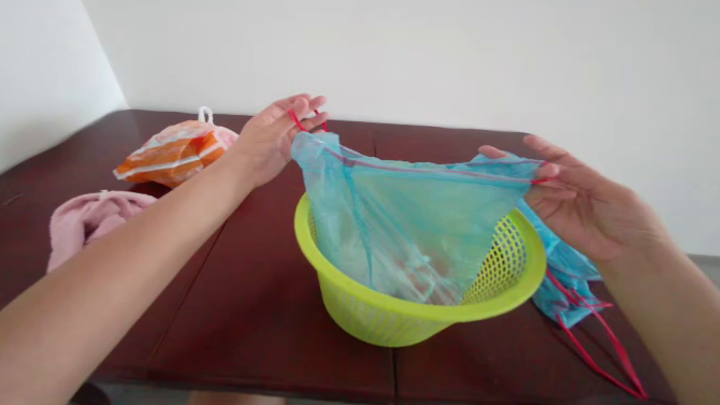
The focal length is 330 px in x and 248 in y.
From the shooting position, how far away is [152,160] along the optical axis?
608 mm

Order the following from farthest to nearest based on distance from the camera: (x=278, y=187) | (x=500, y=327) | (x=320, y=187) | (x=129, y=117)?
(x=129, y=117)
(x=278, y=187)
(x=500, y=327)
(x=320, y=187)

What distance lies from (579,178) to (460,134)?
0.572m

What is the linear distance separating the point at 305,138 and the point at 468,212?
0.206m

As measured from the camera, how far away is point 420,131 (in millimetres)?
877

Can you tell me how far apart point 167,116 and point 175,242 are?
3.955 ft

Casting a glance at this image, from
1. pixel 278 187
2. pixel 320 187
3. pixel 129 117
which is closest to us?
pixel 320 187

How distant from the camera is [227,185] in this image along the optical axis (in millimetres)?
359

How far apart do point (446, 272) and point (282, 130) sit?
0.296 meters

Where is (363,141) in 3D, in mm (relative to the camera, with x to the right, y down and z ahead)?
(8, -233, 932)

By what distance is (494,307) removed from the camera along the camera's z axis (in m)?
0.316

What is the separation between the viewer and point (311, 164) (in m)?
0.353

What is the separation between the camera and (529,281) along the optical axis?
340 mm

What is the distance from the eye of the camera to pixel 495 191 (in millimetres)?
356

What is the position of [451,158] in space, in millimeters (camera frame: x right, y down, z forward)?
(238, -158, 889)

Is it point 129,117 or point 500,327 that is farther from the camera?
point 129,117

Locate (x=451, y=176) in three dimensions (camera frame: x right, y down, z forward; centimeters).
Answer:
(9.4, -3.8, 35.3)

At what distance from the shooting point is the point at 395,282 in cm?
41.3

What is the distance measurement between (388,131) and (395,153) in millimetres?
85

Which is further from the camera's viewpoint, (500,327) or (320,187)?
(500,327)

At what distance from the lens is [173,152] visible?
603mm

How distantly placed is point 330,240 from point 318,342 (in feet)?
0.687
